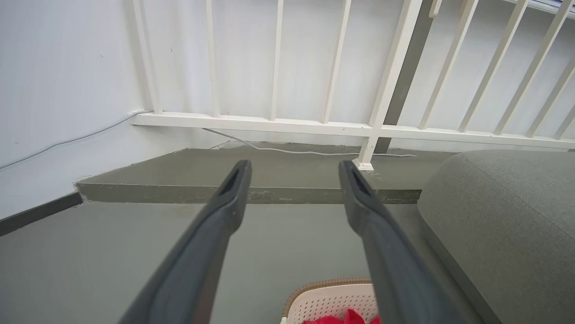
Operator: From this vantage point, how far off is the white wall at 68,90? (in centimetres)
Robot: 54.9
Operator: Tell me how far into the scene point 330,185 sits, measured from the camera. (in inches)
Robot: 30.8
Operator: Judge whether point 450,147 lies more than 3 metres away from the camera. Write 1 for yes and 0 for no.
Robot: 0
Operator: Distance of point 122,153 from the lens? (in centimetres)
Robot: 72.8
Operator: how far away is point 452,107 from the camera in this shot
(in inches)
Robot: 39.8
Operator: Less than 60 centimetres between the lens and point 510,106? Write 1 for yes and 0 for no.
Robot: 0
